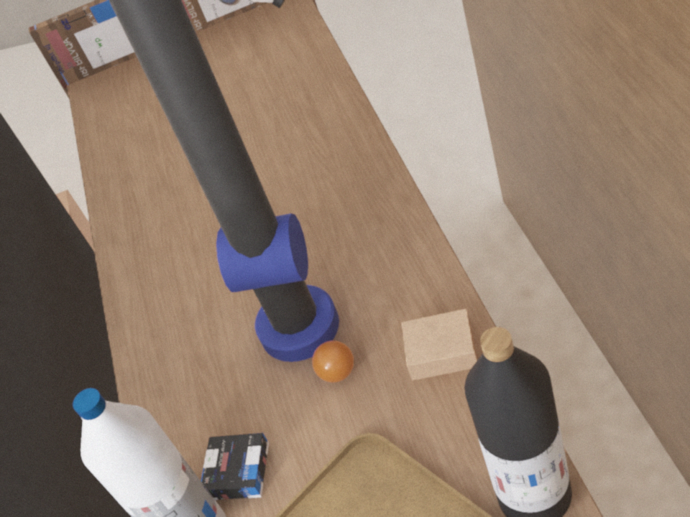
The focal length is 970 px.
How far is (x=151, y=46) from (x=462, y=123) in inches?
77.95

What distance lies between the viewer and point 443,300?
1.389 meters

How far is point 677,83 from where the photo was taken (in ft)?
4.137

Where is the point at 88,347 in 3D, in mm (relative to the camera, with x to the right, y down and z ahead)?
(-520, 179, 1971)

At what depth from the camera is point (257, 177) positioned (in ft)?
3.959

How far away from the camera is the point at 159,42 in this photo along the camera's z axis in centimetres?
102.7

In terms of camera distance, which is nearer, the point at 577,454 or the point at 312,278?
the point at 312,278

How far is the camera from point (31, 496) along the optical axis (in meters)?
1.378

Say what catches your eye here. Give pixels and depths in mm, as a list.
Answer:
- ball (333, 361): 1304 mm
- box (438, 345): 1296 mm

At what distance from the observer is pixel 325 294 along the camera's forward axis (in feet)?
4.623

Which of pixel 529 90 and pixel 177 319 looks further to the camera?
pixel 529 90

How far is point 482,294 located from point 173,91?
1.523 meters

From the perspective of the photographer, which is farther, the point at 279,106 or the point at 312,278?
the point at 279,106

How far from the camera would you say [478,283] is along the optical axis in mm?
2497

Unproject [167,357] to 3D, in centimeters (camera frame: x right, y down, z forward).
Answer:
(-26.6, 14.8, 145.6)

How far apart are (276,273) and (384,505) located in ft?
1.056

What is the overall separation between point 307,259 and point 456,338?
228mm

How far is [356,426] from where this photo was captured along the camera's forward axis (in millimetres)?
1287
